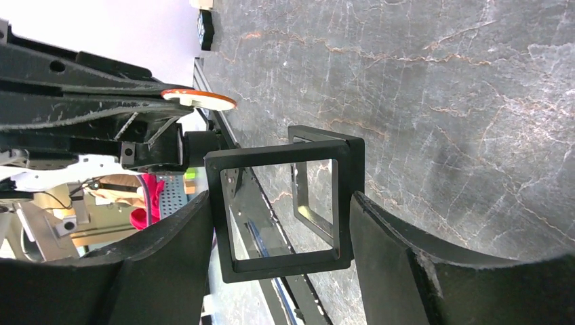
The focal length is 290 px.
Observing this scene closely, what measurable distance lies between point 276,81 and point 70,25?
518 millimetres

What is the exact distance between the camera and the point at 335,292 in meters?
0.254

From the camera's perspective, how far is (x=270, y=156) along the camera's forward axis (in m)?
0.137

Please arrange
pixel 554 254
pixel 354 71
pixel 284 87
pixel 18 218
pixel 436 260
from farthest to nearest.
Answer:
pixel 18 218 > pixel 284 87 > pixel 354 71 > pixel 554 254 > pixel 436 260

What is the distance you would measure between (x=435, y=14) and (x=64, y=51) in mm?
241

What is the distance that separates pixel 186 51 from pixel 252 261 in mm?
666

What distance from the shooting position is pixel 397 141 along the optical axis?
0.184m

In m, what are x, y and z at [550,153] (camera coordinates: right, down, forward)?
(0.106, -0.004, 0.116)

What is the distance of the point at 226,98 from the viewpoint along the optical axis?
0.537 ft

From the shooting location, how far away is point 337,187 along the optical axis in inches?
5.76

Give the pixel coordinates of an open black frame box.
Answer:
(281, 210)

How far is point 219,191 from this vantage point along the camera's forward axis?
13.8cm

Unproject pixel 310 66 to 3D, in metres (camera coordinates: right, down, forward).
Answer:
(0.023, -0.089, 0.266)

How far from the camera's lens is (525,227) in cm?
12.5

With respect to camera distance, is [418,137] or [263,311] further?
[263,311]

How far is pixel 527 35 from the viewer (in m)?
0.121

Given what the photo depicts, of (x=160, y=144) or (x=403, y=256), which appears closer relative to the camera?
(x=403, y=256)

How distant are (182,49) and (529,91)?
70.8 cm
